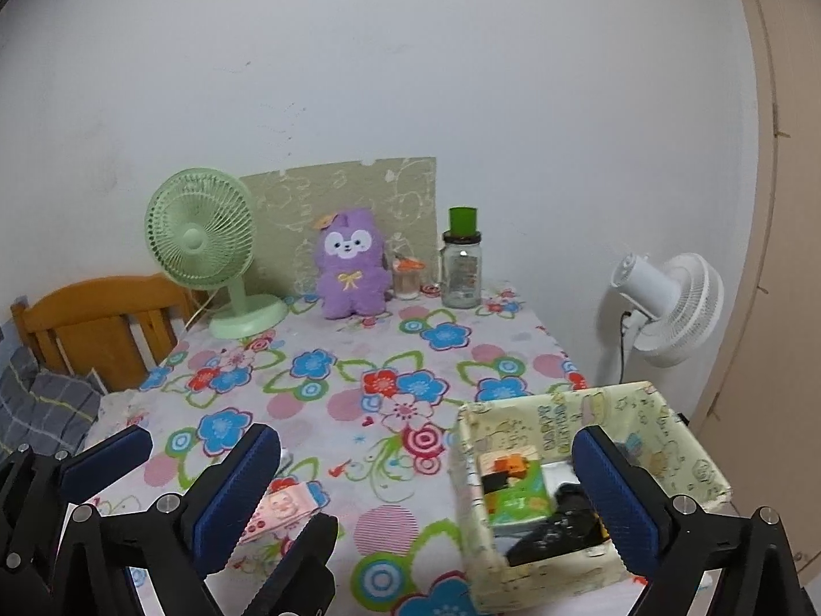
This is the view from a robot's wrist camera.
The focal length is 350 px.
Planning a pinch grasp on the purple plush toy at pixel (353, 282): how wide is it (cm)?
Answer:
12.3 cm, roughly.
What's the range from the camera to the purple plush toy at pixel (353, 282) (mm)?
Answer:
I'd estimate 626 mm.
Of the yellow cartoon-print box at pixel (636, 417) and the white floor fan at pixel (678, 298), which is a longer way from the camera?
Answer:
The white floor fan is further.
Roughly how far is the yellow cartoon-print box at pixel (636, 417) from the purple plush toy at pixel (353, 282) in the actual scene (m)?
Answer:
My estimate is 0.502 m.
